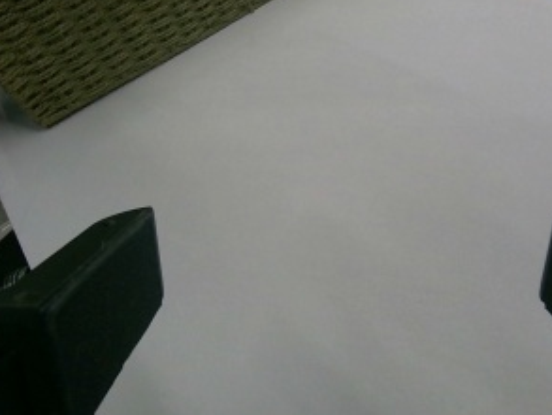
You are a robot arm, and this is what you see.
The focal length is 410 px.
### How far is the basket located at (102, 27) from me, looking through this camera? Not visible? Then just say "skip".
roughly 14 inches

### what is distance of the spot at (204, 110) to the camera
roughly 14 inches

